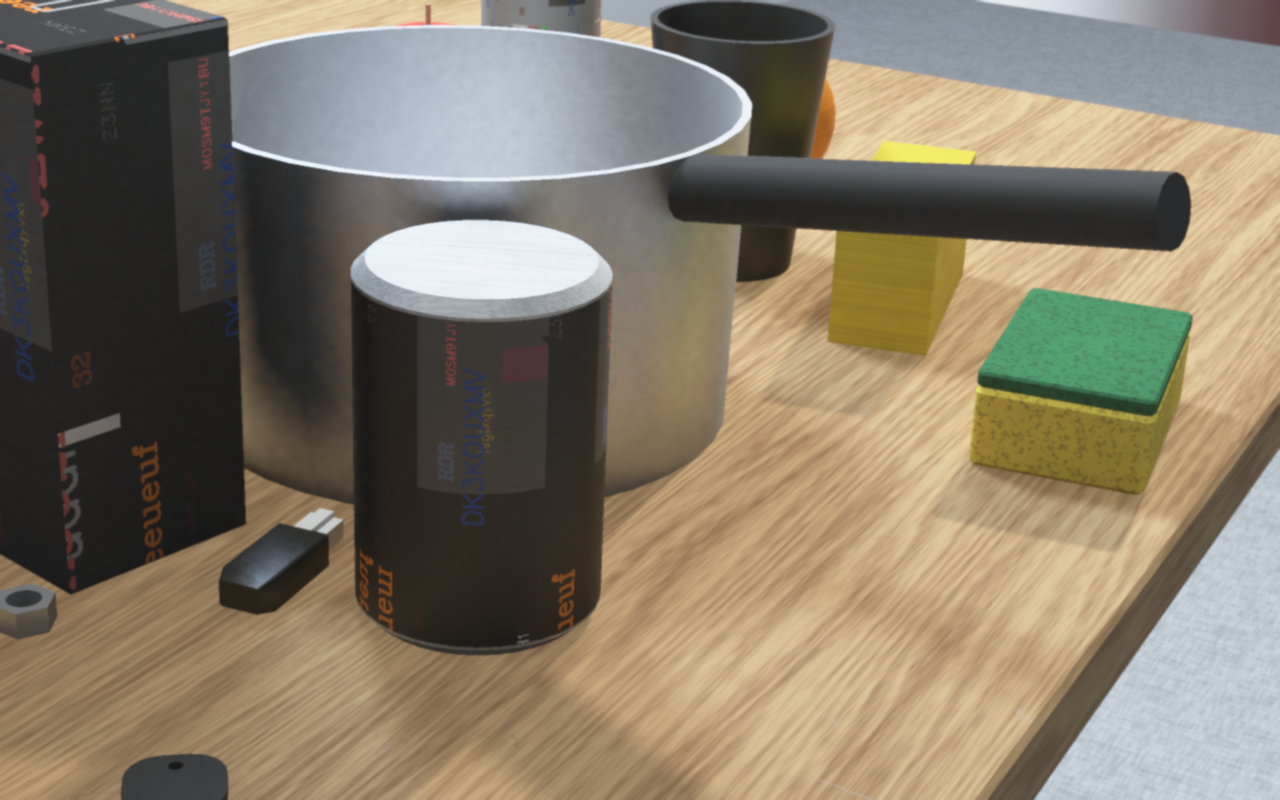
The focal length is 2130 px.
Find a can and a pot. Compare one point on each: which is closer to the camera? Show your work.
Can: pixel (479, 434), depth ≈ 58.4 cm
Pot: pixel (622, 214), depth ≈ 67.4 cm
Comparison: 58.4 < 67.4
Closer to the camera: can
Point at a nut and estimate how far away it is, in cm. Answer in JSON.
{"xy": [27, 611], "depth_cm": 61.3}
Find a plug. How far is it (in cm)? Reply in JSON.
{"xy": [279, 564], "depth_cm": 63.8}
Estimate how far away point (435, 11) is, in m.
1.350
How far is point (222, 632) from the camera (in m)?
0.623
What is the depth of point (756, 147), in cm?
88.4
